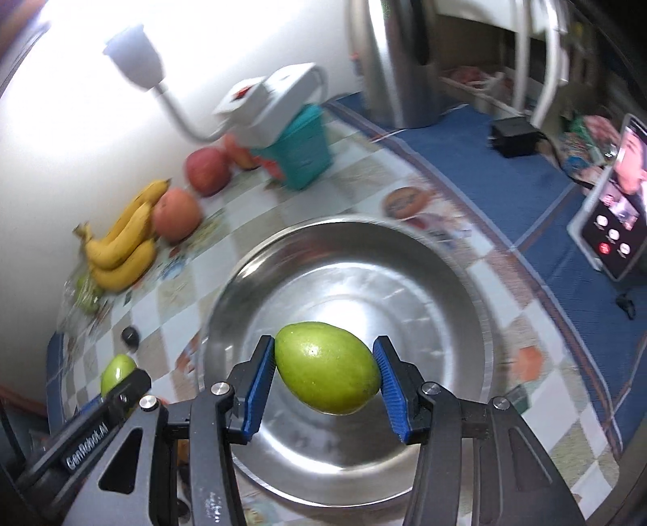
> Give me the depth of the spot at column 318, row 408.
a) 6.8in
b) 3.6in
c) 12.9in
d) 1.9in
b
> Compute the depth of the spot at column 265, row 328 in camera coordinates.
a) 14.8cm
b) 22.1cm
b
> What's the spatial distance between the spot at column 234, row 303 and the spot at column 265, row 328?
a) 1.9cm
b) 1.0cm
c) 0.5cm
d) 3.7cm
d
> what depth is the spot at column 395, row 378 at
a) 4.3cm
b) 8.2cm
b
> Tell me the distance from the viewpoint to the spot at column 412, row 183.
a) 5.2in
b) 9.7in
b
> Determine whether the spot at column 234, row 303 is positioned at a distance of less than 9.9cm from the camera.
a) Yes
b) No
b
